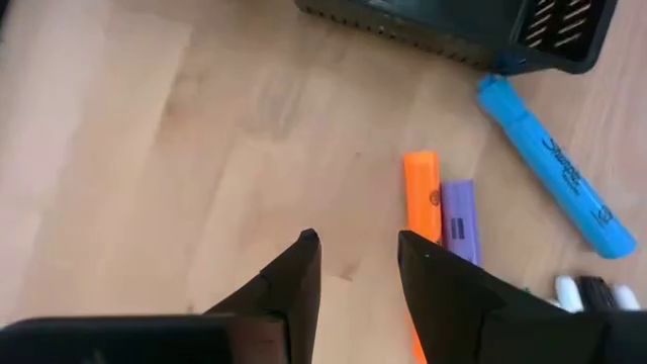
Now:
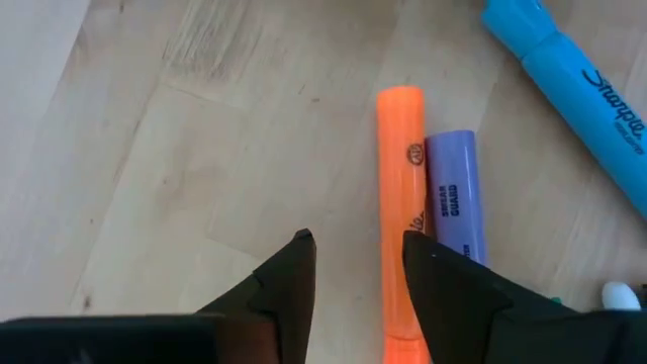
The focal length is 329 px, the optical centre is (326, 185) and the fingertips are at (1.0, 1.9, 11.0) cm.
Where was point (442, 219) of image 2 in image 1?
[452, 241]
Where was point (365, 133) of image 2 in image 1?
[395, 181]
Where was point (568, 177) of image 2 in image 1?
[534, 210]
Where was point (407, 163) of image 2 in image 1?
[429, 204]
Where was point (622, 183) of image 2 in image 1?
[567, 213]
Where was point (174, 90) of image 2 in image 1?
[248, 148]
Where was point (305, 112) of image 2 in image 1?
[351, 164]
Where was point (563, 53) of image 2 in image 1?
[530, 127]
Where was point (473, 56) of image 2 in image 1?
[469, 121]
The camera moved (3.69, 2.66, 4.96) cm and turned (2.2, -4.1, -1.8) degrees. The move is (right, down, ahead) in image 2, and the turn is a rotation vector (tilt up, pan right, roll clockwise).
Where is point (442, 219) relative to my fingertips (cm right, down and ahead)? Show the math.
Match in image 1: (452, 241)
Lens distortion: small
With the camera's turn undone = (452, 241) rotated by (-2.2, 4.1, 1.8) degrees = (479, 261)
Parallax in y = 261 - 219 = 42 px
Pixels from centre = 261 - 185 = 76 px
Depth = (focal length * move down - pixels from centre * move ahead) / parallax = (329 * 2.66 - 76 * 4.96) / 42 = (875.14 - 376.96) / 42 = 498.18 / 42 = 11.9 cm
Right of the camera = (x - centre x) * depth / focal length = (442 - 326) * 11.9 / 329 = 4.2 cm
Down from the camera = (y - centre y) * depth / focal length = (219 - 185) * 11.9 / 329 = 1.2 cm
Offset = (right, down, depth) - fingertips = (4.2, 1.2, 11.9) - (1.0, 1.9, 11.0) = (3.2, -0.7, 0.9) cm
Would the fingertips close on that exact spot? maybe
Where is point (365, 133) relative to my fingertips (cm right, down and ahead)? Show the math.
Match in image 1: (395, 181)
Lens distortion: small
With the camera's turn undone = (395, 181) rotated by (-2.2, 4.1, 1.8) degrees = (420, 196)
Parallax in y = 196 - 133 = 63 px
Pixels from centre = 196 - 185 = 11 px
Depth = (focal length * move down - pixels from centre * move ahead) / parallax = (329 * 2.66 - 11 * 4.96) / 63 = (875.14 - 54.56) / 63 = 820.58 / 63 = 13.0 cm
Right of the camera = (x - centre x) * depth / focal length = (365 - 326) * 13.0 / 329 = 1.5 cm
Down from the camera = (y - centre y) * depth / focal length = (133 - 185) * 13.0 / 329 = -2.1 cm
Offset = (right, down, depth) - fingertips = (1.5, -2.1, 13.0) - (1.0, 1.9, 11.0) = (0.5, -4.0, 2.0) cm
Would the fingertips close on that exact spot? no
